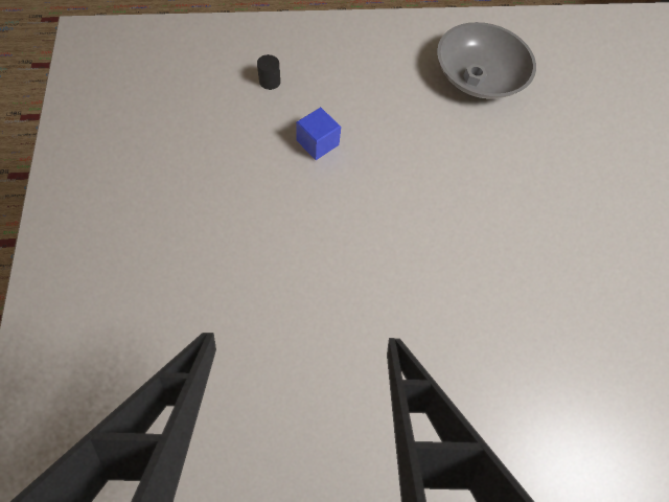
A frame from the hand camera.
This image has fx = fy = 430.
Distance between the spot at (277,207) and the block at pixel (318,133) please About 6.3 centimetres apart.
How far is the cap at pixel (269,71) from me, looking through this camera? 35.0 centimetres from the camera.
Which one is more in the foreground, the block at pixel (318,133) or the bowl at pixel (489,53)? The block, by the look of it.
